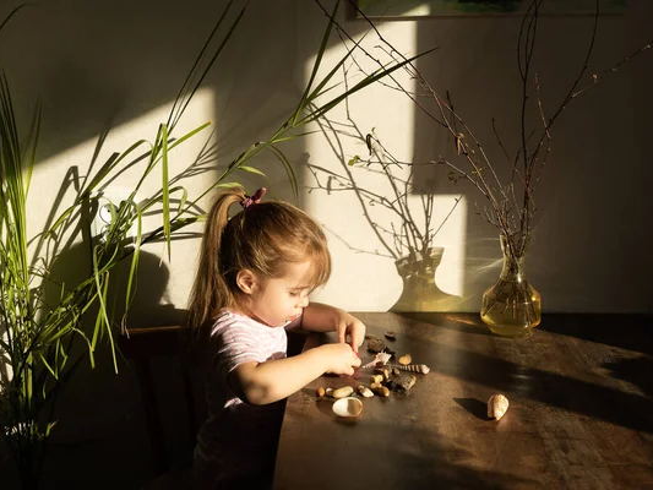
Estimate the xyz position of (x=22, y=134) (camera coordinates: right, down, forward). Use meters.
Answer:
(-0.77, -0.28, 1.85)

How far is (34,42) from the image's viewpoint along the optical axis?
70.3 inches

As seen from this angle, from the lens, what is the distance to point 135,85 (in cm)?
182

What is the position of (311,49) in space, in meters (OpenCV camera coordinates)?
(-0.04, -0.48, 1.79)

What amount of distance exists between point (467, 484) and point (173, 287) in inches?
43.2

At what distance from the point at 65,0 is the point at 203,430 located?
109cm

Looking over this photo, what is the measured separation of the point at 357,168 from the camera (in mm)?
1871

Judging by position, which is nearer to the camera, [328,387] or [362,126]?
[328,387]

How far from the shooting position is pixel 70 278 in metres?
1.95

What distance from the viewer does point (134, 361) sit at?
2055 millimetres

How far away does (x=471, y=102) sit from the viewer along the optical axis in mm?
1810

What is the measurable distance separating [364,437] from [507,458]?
0.80 ft

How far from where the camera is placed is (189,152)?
1867 mm

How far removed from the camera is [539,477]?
1.15 meters

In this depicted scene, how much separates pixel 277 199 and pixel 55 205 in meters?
0.59

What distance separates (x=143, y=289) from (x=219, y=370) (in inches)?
23.1

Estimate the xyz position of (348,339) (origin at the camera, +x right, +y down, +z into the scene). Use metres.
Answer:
(0.05, 0.22, 1.69)

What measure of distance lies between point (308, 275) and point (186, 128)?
21.9 inches

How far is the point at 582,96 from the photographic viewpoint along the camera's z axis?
5.92 feet

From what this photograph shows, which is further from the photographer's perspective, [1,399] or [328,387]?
[1,399]
